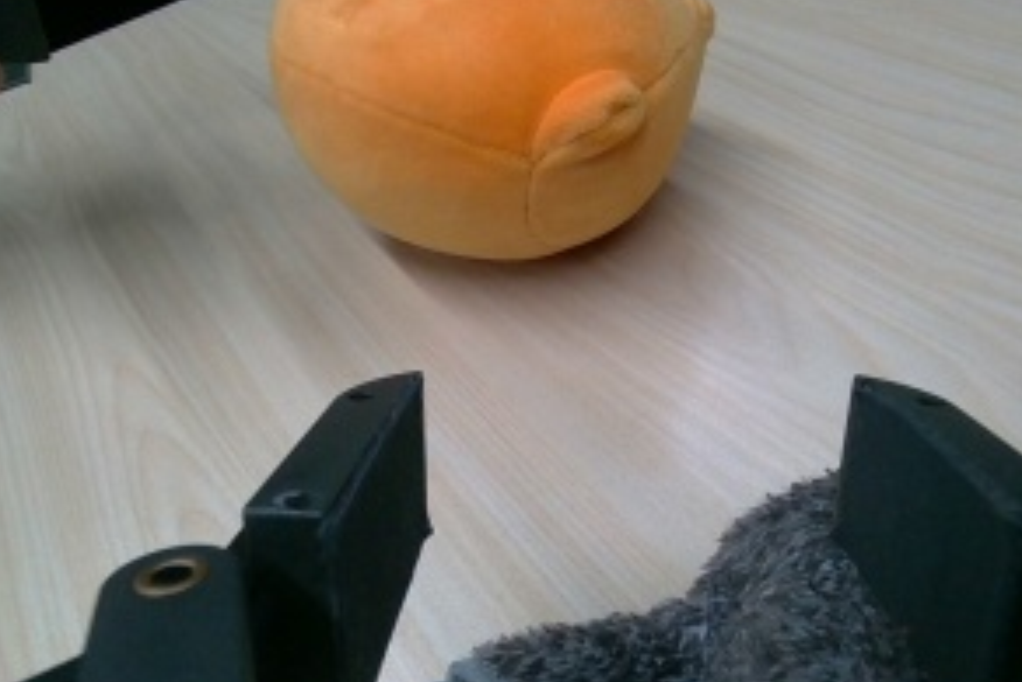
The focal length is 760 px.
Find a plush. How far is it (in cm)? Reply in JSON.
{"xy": [484, 71], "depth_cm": 20.4}
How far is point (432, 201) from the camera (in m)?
0.228
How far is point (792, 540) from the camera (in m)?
0.144
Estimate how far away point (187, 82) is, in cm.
44.0
